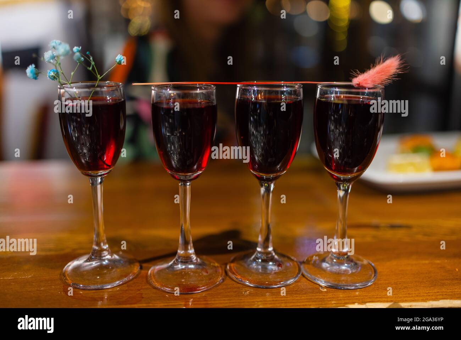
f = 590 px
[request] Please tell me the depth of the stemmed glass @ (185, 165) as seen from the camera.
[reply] 40.2 cm.
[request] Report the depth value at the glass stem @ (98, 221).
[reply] 42.2 cm.
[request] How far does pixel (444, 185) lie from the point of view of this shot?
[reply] 57.7 cm.
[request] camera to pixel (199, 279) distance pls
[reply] 40.4 cm.
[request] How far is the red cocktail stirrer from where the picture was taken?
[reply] 39.8 cm.
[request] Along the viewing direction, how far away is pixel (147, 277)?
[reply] 40.8 cm.
